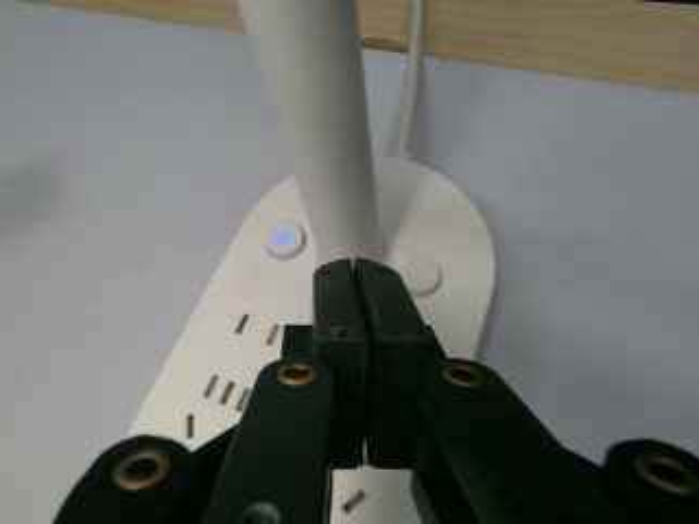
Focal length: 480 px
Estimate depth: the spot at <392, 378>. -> 75 millimeters
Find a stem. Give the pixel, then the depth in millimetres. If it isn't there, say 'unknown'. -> <317, 121>, 105 millimeters
